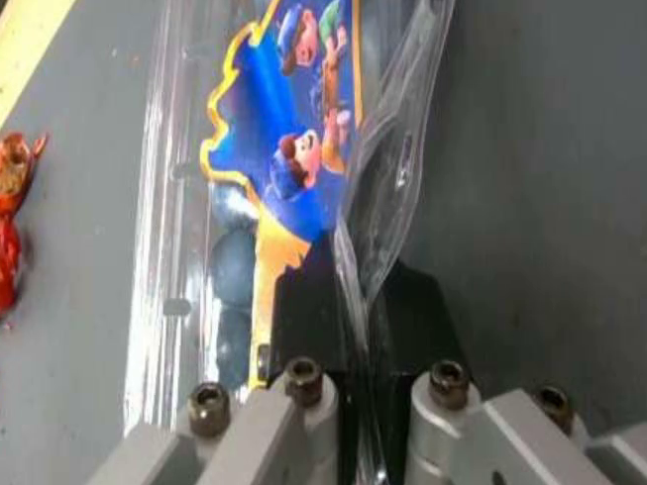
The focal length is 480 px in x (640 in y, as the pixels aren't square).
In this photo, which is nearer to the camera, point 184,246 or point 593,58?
point 593,58

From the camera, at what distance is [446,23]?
0.135 metres

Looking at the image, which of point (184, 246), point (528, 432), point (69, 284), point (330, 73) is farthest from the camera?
point (69, 284)

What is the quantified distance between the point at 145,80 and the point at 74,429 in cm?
13.5

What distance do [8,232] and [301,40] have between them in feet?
0.792

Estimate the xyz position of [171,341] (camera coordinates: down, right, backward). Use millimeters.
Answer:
(29, -59, -184)

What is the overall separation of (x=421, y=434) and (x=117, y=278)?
181 millimetres

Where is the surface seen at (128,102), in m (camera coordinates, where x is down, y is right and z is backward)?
(-0.056, -0.104, -0.253)

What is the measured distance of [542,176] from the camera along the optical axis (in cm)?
11.3

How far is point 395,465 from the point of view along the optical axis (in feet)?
0.327

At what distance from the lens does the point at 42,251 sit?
28.9 centimetres

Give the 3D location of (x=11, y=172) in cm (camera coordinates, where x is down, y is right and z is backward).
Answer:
(-3.4, -20.3, -30.4)

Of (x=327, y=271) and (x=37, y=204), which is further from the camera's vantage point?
(x=37, y=204)

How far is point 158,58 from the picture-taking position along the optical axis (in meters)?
0.230

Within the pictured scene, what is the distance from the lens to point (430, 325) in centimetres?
10.4

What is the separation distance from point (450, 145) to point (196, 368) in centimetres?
10.5

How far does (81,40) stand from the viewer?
12.26 inches

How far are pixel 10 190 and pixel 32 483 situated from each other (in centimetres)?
14.5

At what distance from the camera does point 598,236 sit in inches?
4.08

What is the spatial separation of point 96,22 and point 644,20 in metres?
0.298

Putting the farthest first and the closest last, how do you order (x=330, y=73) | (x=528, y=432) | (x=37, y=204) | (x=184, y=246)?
(x=37, y=204) → (x=184, y=246) → (x=330, y=73) → (x=528, y=432)

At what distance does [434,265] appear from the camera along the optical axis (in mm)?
127

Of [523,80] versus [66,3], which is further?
[66,3]
